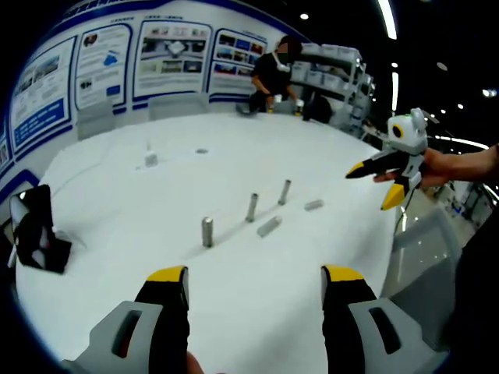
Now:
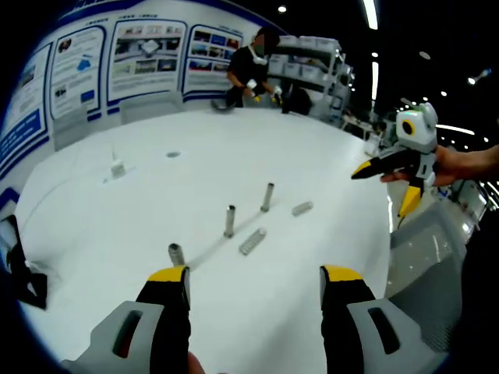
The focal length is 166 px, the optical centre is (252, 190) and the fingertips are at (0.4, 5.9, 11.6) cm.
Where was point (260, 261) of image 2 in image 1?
[275, 246]
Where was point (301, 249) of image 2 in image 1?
[310, 238]
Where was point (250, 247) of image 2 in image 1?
[267, 230]
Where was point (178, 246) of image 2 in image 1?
[210, 219]
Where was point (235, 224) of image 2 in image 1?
[256, 210]
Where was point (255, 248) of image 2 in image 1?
[271, 233]
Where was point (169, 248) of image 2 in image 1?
[203, 220]
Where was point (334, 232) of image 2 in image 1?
[340, 228]
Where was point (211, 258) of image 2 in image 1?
[232, 238]
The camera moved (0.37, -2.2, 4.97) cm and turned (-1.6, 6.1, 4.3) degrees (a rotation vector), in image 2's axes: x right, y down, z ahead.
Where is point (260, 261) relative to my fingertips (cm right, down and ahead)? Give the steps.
Match in image 1: (275, 246)
Lens distortion: too large to triangulate
Depth ≈ 22.0 cm
Right of the camera ≈ 1.2 cm
Down from the camera ≈ 10.0 cm
From the fingertips = (right, down, depth) − fingertips = (1.2, 10.0, 22.0) − (0.4, 5.9, 11.6) = (0.8, 4.1, 10.4) cm
Between the fingers? no
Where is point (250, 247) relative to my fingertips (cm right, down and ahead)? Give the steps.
Match in image 1: (267, 230)
Lens distortion: small
Corrected for the turn = (267, 230) rotated by (1.6, -6.1, -4.3) degrees = (252, 224)
Shift in y = 224 − 247 = -23 px
Pixels from centre = 224 − 190 = 34 px
Depth = (focal length × move down − pixels from centre × move ahead) / shift = (166 × (-2.2) − 34 × 4.97) / (-23) = (-365.2 − 168.98) / (-23) = -534.18 / (-23) = 23.2 cm
Right of the camera ≈ -0.2 cm
Down from the camera ≈ 8.3 cm
From the fingertips = (right, down, depth) − fingertips = (-0.2, 8.3, 23.2) − (0.4, 5.9, 11.6) = (-0.6, 2.4, 11.6) cm
Between the fingers? no
